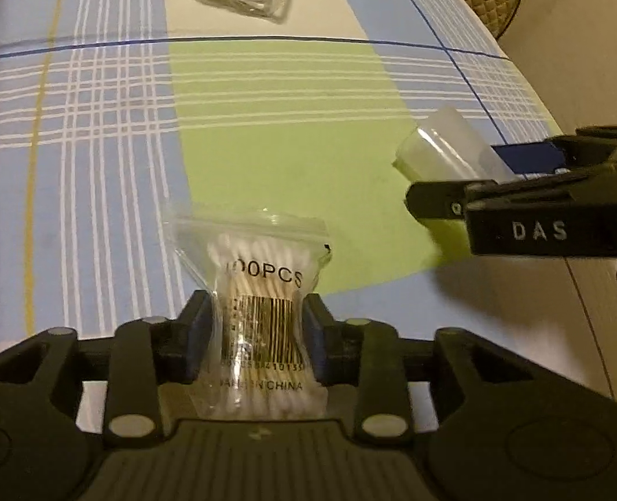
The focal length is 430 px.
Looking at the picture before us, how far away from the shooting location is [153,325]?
10.0 centimetres

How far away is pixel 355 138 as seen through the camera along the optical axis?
0.242 meters

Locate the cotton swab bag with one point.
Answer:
(257, 294)

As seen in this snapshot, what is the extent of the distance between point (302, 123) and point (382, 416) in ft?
0.637

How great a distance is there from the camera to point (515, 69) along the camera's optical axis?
1.143 ft

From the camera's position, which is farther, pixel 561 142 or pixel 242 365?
pixel 561 142

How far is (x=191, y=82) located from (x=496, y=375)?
0.214 metres

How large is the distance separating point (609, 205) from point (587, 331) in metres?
0.158

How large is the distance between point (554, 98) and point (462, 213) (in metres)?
0.802

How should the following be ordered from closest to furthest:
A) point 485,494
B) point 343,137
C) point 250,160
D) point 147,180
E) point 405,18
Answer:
point 485,494 < point 147,180 < point 250,160 < point 343,137 < point 405,18

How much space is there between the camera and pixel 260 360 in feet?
0.447

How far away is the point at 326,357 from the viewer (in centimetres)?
10.2

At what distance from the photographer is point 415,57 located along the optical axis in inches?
11.82

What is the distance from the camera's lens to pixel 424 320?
203 millimetres

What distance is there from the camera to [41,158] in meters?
0.177

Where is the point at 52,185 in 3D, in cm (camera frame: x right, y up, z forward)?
(-11.9, 2.8, 17.4)

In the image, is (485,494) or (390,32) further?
(390,32)

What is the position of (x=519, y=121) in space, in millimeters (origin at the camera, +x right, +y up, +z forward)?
(172, 97, 306)
